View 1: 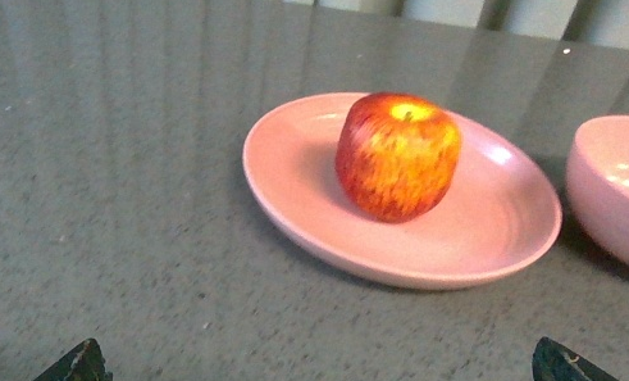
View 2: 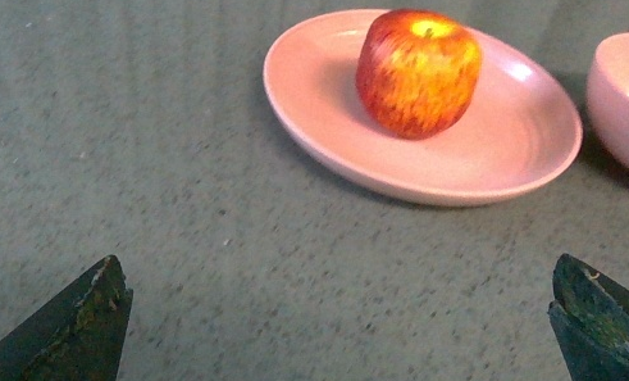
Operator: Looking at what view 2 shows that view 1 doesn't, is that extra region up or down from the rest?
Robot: Down.
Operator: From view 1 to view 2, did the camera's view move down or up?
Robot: Down.
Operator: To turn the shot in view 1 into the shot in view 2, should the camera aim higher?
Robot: No.
